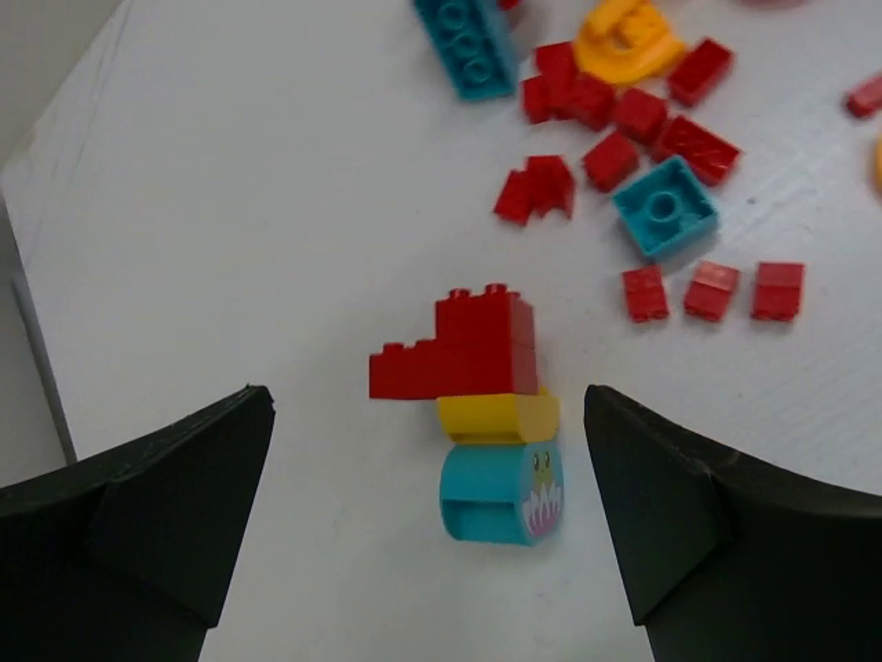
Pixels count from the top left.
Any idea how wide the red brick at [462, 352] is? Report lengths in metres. 0.040 metres
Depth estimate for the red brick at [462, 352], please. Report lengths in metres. 0.207 metres
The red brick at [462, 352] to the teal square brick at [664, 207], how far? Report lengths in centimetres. 10.5 centimetres
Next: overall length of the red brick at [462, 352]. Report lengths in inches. 2.5 inches
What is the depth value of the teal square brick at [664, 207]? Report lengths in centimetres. 22.3 centimetres
